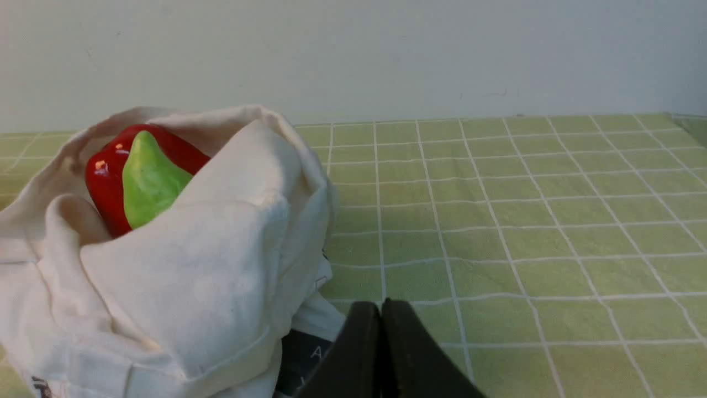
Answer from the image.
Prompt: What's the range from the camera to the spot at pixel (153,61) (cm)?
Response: 54.5 cm

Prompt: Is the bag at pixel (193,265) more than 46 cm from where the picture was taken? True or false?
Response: false

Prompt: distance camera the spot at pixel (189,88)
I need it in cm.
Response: 56.4 cm

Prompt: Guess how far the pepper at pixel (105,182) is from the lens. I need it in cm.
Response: 30.9 cm

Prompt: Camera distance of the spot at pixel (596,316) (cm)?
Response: 32.8 cm

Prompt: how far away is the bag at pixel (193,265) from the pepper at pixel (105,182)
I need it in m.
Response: 0.144 m

